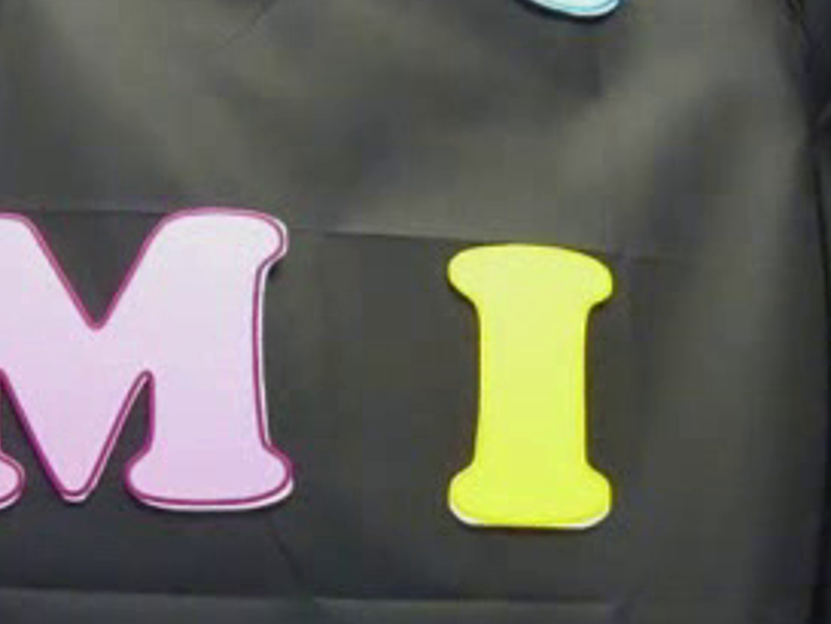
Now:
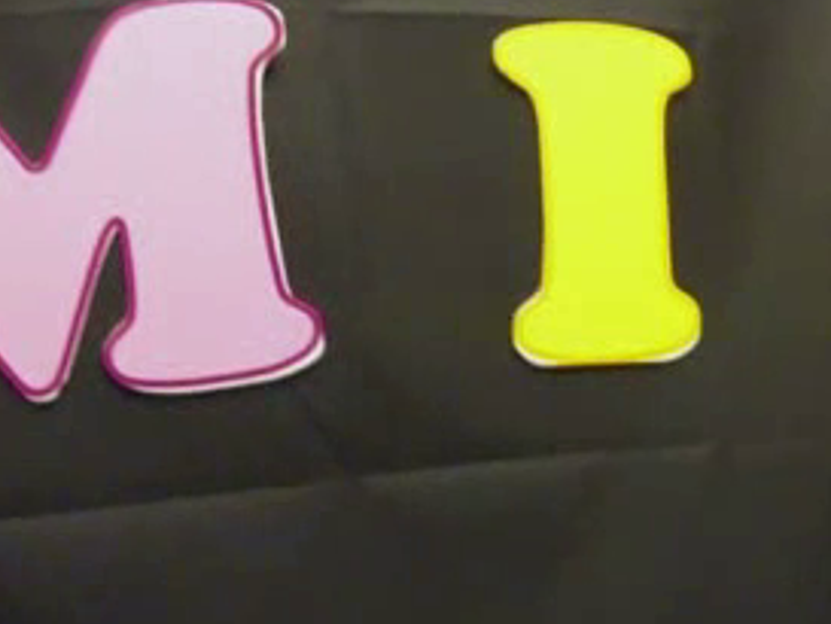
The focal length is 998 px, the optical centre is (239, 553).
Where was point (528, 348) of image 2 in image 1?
[458, 508]
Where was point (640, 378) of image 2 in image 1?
[555, 542]
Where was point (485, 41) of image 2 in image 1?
[444, 259]
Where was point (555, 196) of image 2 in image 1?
[489, 387]
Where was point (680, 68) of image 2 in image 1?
[604, 284]
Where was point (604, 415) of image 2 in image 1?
[521, 571]
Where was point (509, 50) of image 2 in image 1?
[462, 267]
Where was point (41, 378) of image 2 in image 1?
[75, 483]
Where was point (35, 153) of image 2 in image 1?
[95, 316]
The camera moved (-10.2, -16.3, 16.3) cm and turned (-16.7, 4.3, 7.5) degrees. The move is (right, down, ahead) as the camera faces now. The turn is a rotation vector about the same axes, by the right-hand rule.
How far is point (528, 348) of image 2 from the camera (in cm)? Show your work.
In image 1: (458, 508)
Lens distortion: too large to triangulate
Depth ≈ 70.3 cm
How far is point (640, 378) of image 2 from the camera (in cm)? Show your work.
In image 1: (555, 542)
Lens distortion: too large to triangulate
Depth ≈ 72.2 cm
